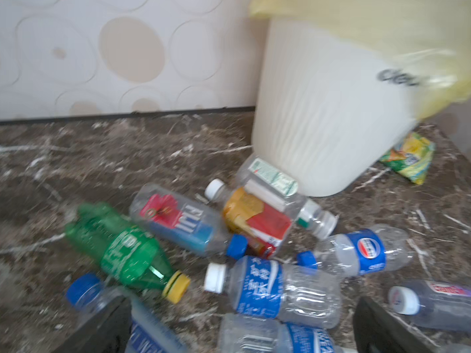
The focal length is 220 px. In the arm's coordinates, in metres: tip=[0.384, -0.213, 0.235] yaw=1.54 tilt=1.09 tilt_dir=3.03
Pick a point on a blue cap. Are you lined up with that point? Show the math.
Blue cap: at (236, 247)
Spot straight below the gripper: (212, 340)
Gap right in the image ≈ 0.023 m
Gap up in the image ≈ 0.094 m
Image right, in the arm's axes = (cos(yaw), sin(yaw)) = (cos(1.54), sin(1.54)) = (0.031, 1.000)
Image up, in the arm's axes = (-sin(yaw), cos(yaw)) = (-1.000, 0.031)
Move = gap right * image right + gap up * image up = 0.023 * (0.031, 1.000) + 0.094 * (-1.000, 0.031) = (-0.093, 0.026) m
Target = tip + move = (0.384, -0.213) + (-0.093, 0.026) = (0.291, -0.187) m
Distance to move = sqrt((-0.093)^2 + 0.026^2) = 0.097 m
Lined up (within 0.02 m)? 0.097 >= 0.02, so no
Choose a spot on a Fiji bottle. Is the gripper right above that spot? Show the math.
Fiji bottle: at (181, 221)
Spot straight below the gripper: (212, 340)
Gap right in the image ≈ -0.051 m
Gap up in the image ≈ 0.117 m
Image right, in the arm's axes = (cos(yaw), sin(yaw)) = (cos(1.54), sin(1.54)) = (0.031, 1.000)
Image up, in the arm's axes = (-sin(yaw), cos(yaw)) = (-1.000, 0.031)
Move = gap right * image right + gap up * image up = -0.051 * (0.031, 1.000) + 0.117 * (-1.000, 0.031) = (-0.119, -0.047) m
Target = tip + move = (0.384, -0.213) + (-0.119, -0.047) = (0.265, -0.260) m
Distance to move = sqrt((-0.119)^2 + (-0.047)^2) = 0.128 m
Lined up (within 0.02 m)? 0.128 >= 0.02, so no
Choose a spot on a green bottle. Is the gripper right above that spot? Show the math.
Green bottle: at (124, 248)
Spot straight below the gripper: (212, 340)
Gap right in the image ≈ -0.109 m
Gap up in the image ≈ 0.079 m
Image right, in the arm's axes = (cos(yaw), sin(yaw)) = (cos(1.54), sin(1.54)) = (0.031, 1.000)
Image up, in the arm's axes = (-sin(yaw), cos(yaw)) = (-1.000, 0.031)
Move = gap right * image right + gap up * image up = -0.109 * (0.031, 1.000) + 0.079 * (-1.000, 0.031) = (-0.082, -0.107) m
Target = tip + move = (0.384, -0.213) + (-0.082, -0.107) = (0.302, -0.320) m
Distance to move = sqrt((-0.082)^2 + (-0.107)^2) = 0.135 m
Lined up (within 0.02 m)? 0.135 >= 0.02, so no
